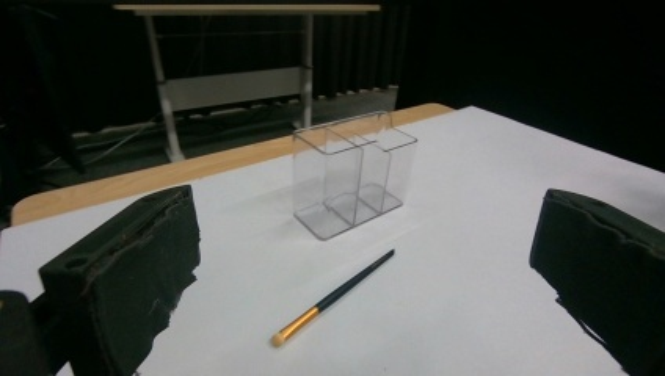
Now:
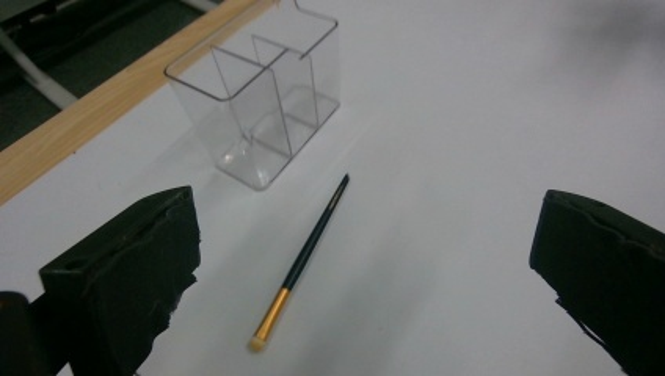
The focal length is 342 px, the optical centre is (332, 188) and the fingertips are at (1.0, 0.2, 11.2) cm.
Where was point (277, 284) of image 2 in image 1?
[311, 304]
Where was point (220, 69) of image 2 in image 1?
[326, 141]
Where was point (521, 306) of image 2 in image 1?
out of view
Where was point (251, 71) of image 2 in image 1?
[348, 145]
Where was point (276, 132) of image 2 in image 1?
[348, 207]
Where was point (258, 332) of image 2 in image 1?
[282, 331]
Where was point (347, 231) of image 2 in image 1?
[381, 287]
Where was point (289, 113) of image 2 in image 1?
[361, 198]
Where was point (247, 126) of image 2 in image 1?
[328, 196]
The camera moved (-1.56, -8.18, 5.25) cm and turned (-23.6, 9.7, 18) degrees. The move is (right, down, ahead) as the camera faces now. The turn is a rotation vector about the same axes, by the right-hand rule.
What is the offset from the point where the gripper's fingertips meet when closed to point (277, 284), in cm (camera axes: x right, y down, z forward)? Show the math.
Same point in image 1: (311, 304)
Lens distortion: small
Corrected for the turn = (311, 304) rotated by (23.6, -9.7, -18) degrees = (269, 171)
Shift in y = 171 - 284 = -113 px
Pixels from centre = 171 - 188 = -17 px
Depth = (focal length × move down - pixels from centre × move ahead) / shift = (342 × (-8.18) - (-17) × 5.25) / (-113) = (-2797.56 - (-89.25)) / (-113) = -2708.31 / (-113) = 24.0 cm
Right of the camera = (x - centre x) × depth / focal length = (277 - 332) × 24.0 / 342 = -3.9 cm
Down from the camera = (y - centre y) × depth / focal length = (284 - 188) × 24.0 / 342 = 6.7 cm
From the fingertips = (right, down, depth) - fingertips = (-3.9, 6.7, 24.0) - (1.0, 0.2, 11.2) = (-4.9, 6.5, 12.8) cm
Between the fingers? no
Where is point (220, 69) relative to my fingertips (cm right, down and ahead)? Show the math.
Same point in image 1: (326, 141)
Lens distortion: small
Corrected for the turn = (326, 141) rotated by (23.6, -9.7, -18) degrees = (220, -6)
Shift in y = -6 - 69 = -75 px
Pixels from centre = -6 - 188 = -194 px
Depth = (focal length × move down - pixels from centre × move ahead) / shift = (342 × (-8.18) - (-194) × 5.25) / (-75) = (-2797.56 - (-1018.5)) / (-75) = -1779.06 / (-75) = 23.7 cm
Right of the camera = (x - centre x) × depth / focal length = (220 - 332) × 23.7 / 342 = -7.8 cm
Down from the camera = (y - centre y) × depth / focal length = (69 - 188) × 23.7 / 342 = -8.2 cm
From the fingertips = (right, down, depth) - fingertips = (-7.8, -8.2, 23.7) - (1.0, 0.2, 11.2) = (-8.8, -8.4, 12.5) cm
Between the fingers? no
